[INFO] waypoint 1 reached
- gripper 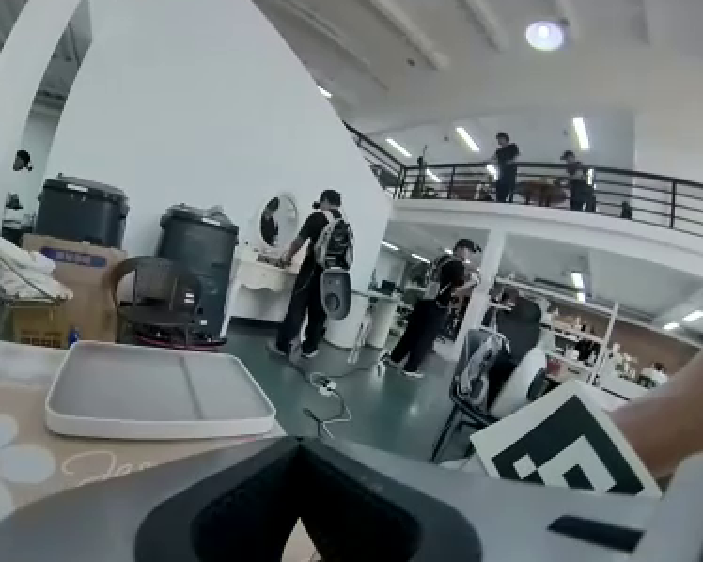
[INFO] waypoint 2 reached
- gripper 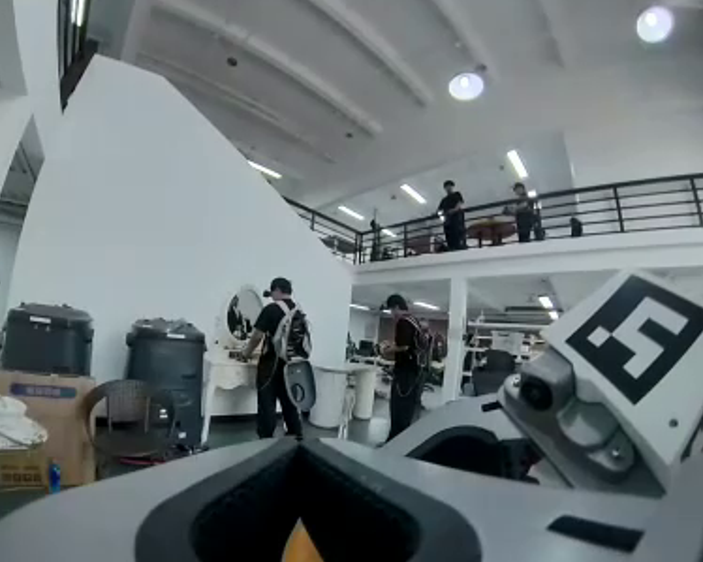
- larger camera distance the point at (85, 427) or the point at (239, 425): The point at (239, 425).
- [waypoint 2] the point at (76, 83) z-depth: 1.63 m.
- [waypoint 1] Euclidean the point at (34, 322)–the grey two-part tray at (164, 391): 1.52 m.
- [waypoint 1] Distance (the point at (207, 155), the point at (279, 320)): 1.84 m.
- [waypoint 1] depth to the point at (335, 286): 2.39 m.
